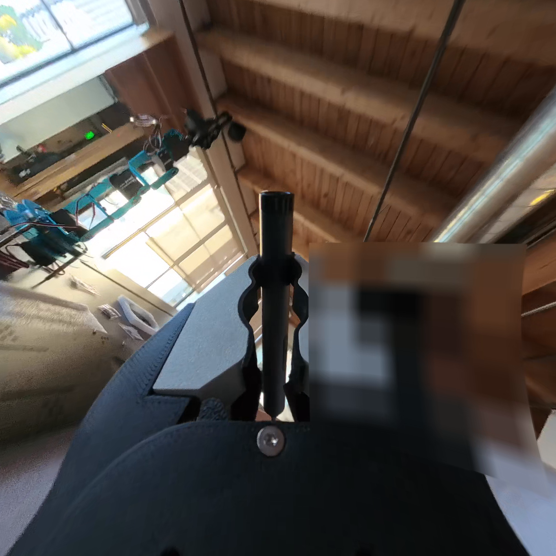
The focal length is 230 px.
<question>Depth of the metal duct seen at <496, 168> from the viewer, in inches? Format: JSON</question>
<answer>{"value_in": 52.4}</answer>
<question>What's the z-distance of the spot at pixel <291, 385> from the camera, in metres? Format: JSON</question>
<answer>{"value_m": 0.085}</answer>
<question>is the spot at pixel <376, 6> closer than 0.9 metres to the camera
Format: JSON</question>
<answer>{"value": false}</answer>
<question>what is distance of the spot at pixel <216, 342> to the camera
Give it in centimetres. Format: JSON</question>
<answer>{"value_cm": 7.8}</answer>
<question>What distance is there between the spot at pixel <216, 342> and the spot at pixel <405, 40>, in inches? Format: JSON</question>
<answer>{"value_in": 100.4}</answer>
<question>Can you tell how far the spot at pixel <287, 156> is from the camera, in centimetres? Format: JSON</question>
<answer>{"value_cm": 348.3}</answer>
